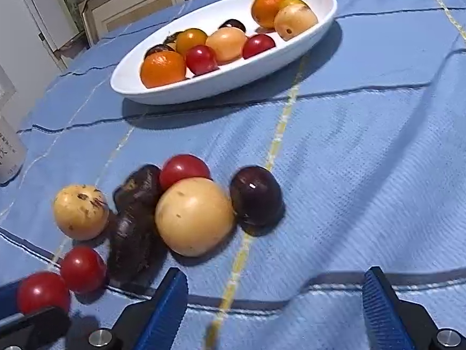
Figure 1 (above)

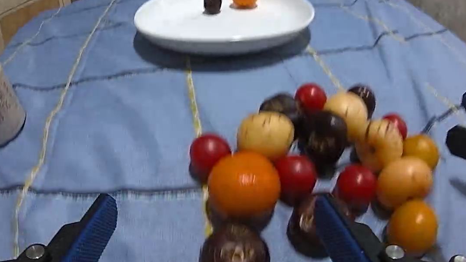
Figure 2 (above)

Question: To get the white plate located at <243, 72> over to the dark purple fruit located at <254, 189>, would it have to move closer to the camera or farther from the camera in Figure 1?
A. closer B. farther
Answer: A.

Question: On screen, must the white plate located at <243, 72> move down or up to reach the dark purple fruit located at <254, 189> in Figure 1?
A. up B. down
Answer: B.

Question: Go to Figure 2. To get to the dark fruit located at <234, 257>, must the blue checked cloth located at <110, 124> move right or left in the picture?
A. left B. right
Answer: B.

